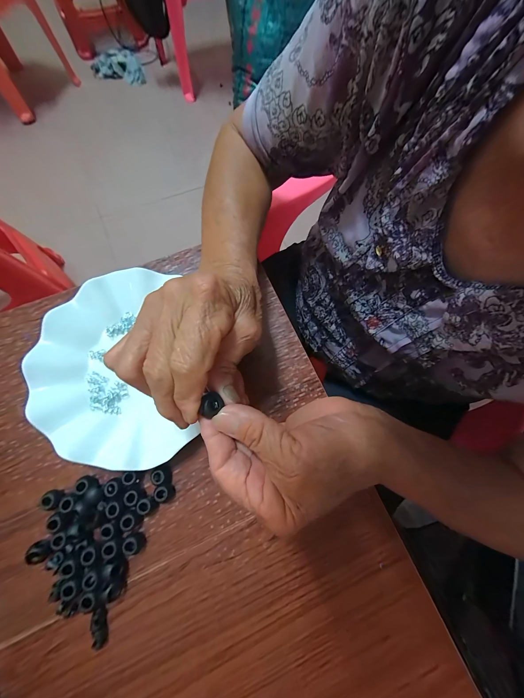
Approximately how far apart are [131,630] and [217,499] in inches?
4.42

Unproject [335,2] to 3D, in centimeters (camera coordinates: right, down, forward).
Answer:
(4.5, -21.2, 15.3)

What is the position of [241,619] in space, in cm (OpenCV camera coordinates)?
(-1.6, 21.7, 20.1)

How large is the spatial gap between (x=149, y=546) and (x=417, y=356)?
0.967ft

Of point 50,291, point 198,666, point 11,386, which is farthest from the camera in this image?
point 50,291

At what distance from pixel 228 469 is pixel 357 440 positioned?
0.247 feet

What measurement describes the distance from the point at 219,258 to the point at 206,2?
1.55 meters

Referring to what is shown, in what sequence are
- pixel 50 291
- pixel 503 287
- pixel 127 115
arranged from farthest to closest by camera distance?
pixel 127 115
pixel 50 291
pixel 503 287

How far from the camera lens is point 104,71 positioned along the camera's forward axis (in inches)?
47.65

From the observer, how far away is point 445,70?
0.14m

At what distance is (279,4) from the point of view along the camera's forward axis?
2.631 feet

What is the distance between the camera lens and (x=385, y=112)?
6.35 inches

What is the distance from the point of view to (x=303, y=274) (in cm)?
35.8

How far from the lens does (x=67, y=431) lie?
0.22 m

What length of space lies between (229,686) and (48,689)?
0.13 metres

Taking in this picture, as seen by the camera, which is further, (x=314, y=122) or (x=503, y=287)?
(x=314, y=122)

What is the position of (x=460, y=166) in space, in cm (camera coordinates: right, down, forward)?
(11.9, -10.9, 14.9)

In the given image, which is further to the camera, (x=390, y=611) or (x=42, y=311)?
(x=42, y=311)

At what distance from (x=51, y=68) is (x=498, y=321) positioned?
7.492 ft

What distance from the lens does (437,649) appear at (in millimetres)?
200

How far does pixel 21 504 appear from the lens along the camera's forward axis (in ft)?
0.72

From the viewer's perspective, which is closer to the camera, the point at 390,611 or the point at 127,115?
the point at 390,611

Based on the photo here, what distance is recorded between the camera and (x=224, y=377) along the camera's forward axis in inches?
6.29
